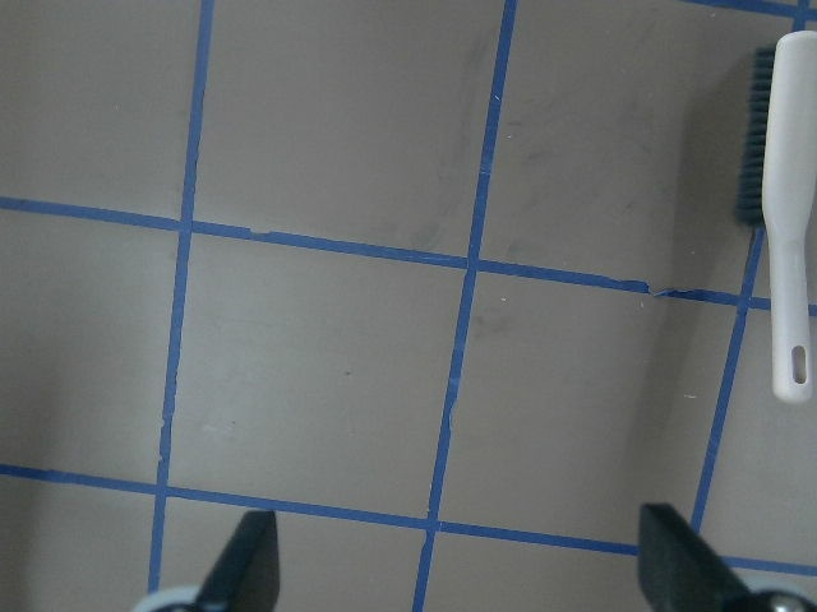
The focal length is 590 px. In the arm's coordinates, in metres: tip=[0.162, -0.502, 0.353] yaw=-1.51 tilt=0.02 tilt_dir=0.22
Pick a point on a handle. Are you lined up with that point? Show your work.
Handle: at (789, 298)
Where the gripper would land: (428, 343)
Error right in the picture: about 0.269 m
Error up in the picture: about 0.038 m
Picture right, in the arm's axes = (cos(yaw), sin(yaw)) = (cos(-1.51), sin(-1.51)) = (0.061, -0.998)
Picture up, in the arm's axes = (-sin(yaw), cos(yaw)) = (0.998, 0.061)
Move = error right * picture right + error up * picture up = 0.269 * (0.061, -0.998) + 0.038 * (0.998, 0.061) = (0.054, -0.266) m
Goal = tip + move = (0.162, -0.502) + (0.054, -0.266) = (0.216, -0.768) m
Distance to move = sqrt(0.054^2 + (-0.266)^2) = 0.271 m
Lined up (within 0.02 m)? 0.271 >= 0.02, so no
